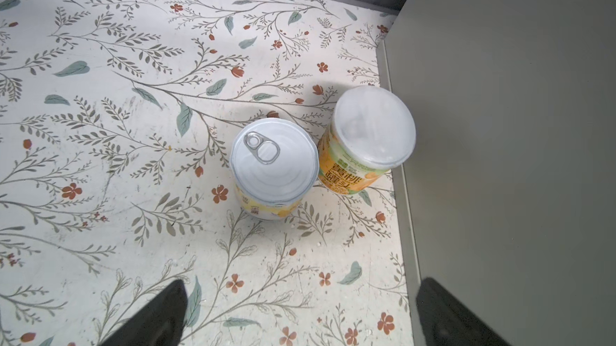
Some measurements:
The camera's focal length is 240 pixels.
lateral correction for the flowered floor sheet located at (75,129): Left.
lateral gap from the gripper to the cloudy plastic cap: Right by 6.0 centimetres.
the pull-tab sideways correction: Left by 2.7 centimetres.
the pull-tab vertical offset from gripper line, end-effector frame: Up by 0.2 centimetres.
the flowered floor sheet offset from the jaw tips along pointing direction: 16.3 centimetres.
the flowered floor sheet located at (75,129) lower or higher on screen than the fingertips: Higher.
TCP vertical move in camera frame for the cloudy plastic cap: Up.
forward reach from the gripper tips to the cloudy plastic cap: 12.7 centimetres.
